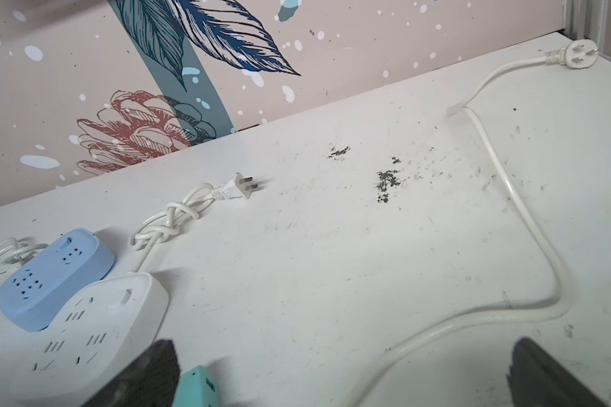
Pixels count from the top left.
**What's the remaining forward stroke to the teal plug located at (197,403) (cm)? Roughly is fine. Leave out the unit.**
6

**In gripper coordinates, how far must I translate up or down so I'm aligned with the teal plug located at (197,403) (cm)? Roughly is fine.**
down by 13

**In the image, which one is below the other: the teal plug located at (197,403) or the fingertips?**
the teal plug located at (197,403)

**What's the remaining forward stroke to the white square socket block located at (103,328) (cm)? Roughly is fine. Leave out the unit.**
13

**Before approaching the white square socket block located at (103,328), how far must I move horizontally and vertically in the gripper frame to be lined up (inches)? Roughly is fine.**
left by 8, then down by 6

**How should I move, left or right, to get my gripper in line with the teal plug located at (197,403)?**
left

